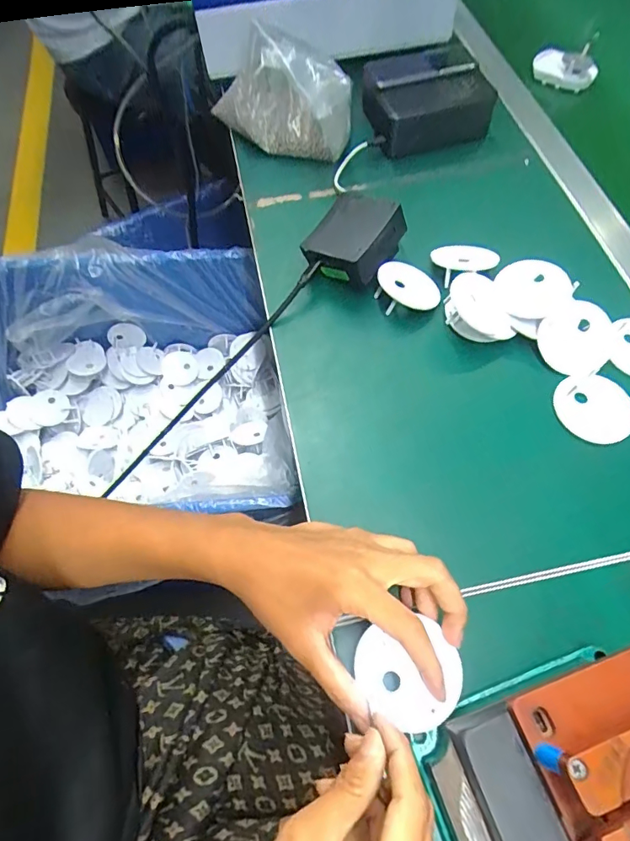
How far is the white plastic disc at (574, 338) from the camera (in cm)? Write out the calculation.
Opposite edges: (575, 299), (575, 376)
True size ≈ 6.6 cm
Size in the image = 376 - 299 = 77 px
Focal length ≈ 470 px
Depth = focal length · true size / size in the image = 470 · 6.6 / 77 = 40.3 cm
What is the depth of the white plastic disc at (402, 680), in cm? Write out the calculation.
Opposite edges: (418, 614), (418, 734)
True size ≈ 7.2 cm
Size in the image = 734 - 614 = 120 px
Depth = focal length · true size / size in the image = 470 · 7.2 / 120 = 28.2 cm
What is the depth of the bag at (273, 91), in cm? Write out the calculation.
Opposite edges: (231, 83), (349, 139)
True size ≈ 14.5 cm
Size in the image = √((349 - 231)² + (139 - 83)²) = 131 px
Depth = focal length · true size / size in the image = 470 · 14.5 / 131 = 52.0 cm
